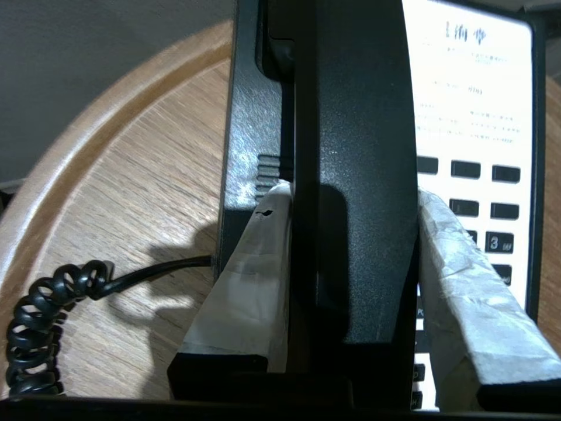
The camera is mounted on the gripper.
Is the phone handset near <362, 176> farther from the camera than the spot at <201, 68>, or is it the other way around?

The spot at <201, 68>

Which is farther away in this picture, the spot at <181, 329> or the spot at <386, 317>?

The spot at <181, 329>

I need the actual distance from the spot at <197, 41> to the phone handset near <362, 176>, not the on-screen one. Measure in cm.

15.3 centimetres

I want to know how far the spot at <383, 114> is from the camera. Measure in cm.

10.0 centimetres

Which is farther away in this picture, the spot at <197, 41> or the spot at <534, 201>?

The spot at <197, 41>

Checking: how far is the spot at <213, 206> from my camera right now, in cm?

20.3 centimetres

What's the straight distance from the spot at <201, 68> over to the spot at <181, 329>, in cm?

13.7 centimetres

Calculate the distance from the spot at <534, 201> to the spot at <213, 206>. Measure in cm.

16.2 centimetres

